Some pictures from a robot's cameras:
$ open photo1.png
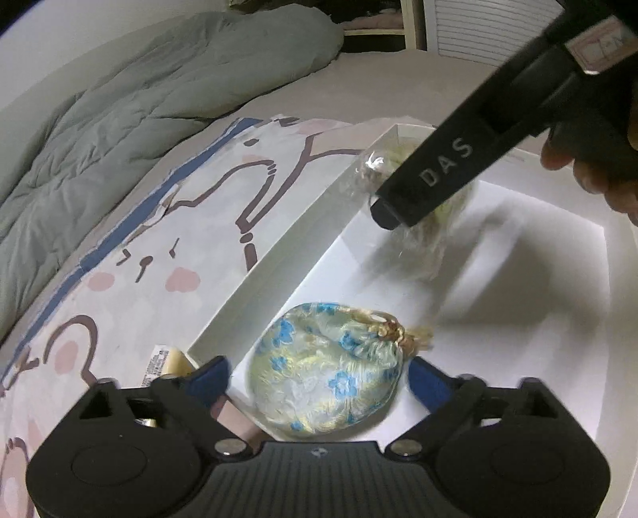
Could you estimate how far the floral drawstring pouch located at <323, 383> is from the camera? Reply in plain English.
Depth: 15.4 cm.
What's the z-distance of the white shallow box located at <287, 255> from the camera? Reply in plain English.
Its depth is about 21.9 cm.
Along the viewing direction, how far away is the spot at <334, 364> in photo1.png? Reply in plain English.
15.7 cm or so.
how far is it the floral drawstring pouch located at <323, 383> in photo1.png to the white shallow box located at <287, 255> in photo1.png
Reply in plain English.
Estimated: 10.3 cm.
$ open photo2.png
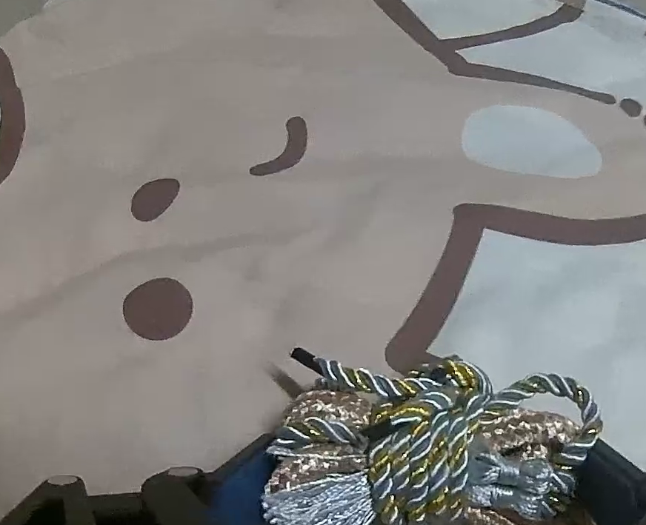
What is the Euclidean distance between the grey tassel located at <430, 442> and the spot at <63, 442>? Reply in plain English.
~11.3 cm
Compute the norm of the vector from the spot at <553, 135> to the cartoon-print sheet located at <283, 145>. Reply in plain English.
Roughly 12.2 cm in a straight line.
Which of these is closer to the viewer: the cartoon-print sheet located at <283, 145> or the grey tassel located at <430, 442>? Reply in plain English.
The grey tassel is closest.
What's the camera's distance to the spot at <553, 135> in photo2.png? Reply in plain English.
Looks like 23.6 cm.
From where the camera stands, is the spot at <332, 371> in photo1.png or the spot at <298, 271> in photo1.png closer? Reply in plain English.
The spot at <332, 371> in photo1.png.
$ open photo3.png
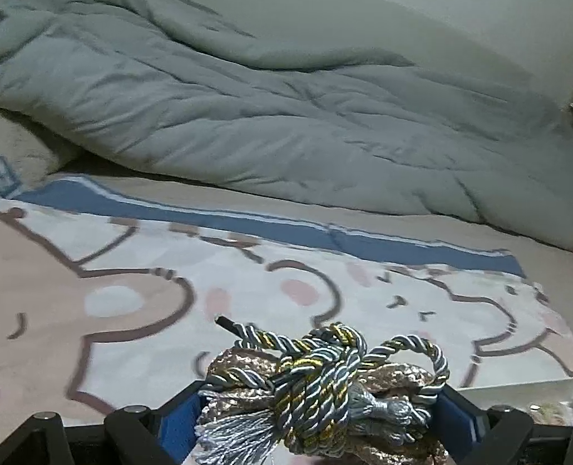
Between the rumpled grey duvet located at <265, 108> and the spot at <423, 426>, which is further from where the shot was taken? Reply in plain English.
The rumpled grey duvet located at <265, 108>, it's more distant.
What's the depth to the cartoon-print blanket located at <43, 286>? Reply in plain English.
Maybe 40.3 cm.
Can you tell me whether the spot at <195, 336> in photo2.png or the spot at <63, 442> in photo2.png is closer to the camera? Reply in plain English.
The spot at <63, 442> in photo2.png sits closer.
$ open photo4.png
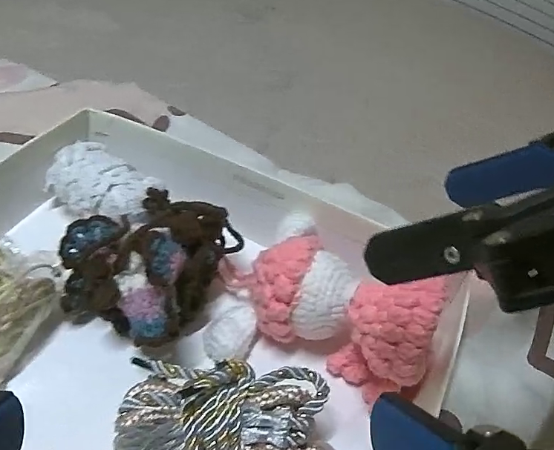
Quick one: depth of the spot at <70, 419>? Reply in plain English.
The camera is 23.8 cm from the spot at <70, 419>.
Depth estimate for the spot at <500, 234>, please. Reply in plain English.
Looks like 12.9 cm.
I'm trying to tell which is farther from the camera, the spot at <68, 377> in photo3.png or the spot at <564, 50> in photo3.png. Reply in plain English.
That would be the spot at <564, 50> in photo3.png.
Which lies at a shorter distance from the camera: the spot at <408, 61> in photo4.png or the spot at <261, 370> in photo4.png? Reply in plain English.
The spot at <261, 370> in photo4.png, it seems.
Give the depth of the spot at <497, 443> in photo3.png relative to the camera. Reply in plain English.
About 7.3 cm from the camera.
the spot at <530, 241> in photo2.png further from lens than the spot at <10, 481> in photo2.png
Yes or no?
Yes.
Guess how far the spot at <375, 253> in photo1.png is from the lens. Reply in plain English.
It's roughly 24.2 cm from the lens.
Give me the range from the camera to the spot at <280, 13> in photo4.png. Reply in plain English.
That's 71.2 cm.
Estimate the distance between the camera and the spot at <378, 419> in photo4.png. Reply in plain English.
About 13.2 cm from the camera.
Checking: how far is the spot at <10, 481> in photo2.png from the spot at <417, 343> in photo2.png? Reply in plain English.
That's roughly 14.3 cm.
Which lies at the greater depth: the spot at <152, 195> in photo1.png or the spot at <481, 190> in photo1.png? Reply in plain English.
My answer is the spot at <152, 195> in photo1.png.
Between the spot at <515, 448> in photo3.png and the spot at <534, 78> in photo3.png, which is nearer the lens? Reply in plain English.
Pretty sure it's the spot at <515, 448> in photo3.png.
